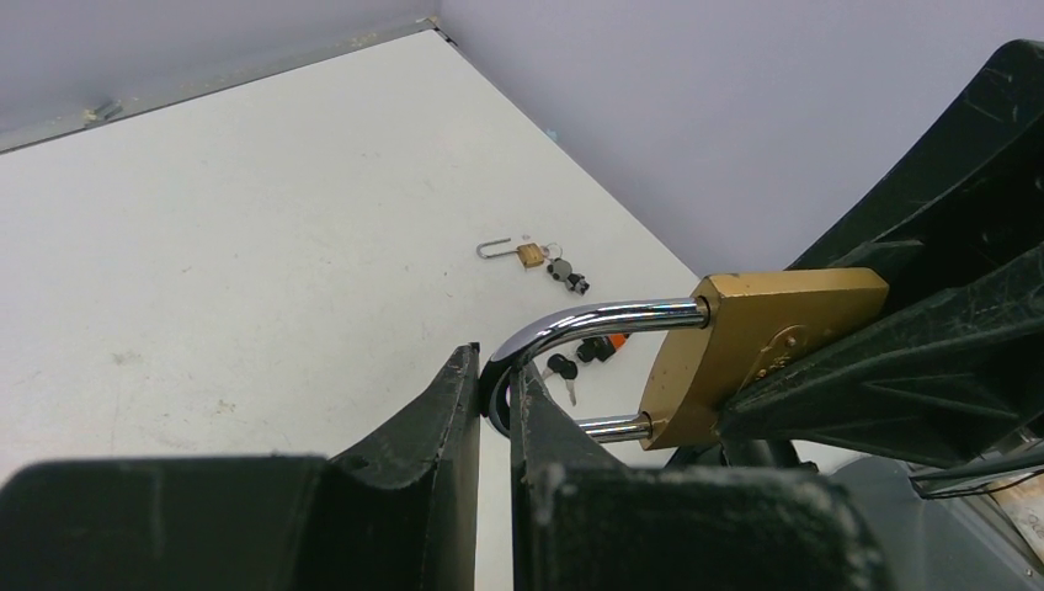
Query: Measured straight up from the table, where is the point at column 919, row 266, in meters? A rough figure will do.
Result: 0.45
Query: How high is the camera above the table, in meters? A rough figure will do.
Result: 0.52
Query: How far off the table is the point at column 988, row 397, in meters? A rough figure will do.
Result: 0.44
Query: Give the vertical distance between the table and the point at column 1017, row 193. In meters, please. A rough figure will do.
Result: 0.47
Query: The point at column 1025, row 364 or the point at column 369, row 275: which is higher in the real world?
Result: point at column 1025, row 364
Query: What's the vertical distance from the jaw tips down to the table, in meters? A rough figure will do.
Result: 0.39
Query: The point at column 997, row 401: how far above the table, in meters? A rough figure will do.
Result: 0.44
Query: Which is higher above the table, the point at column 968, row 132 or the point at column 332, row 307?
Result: point at column 968, row 132
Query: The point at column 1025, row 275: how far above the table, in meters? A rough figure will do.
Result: 0.47
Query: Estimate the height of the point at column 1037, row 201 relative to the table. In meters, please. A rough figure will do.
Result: 0.47
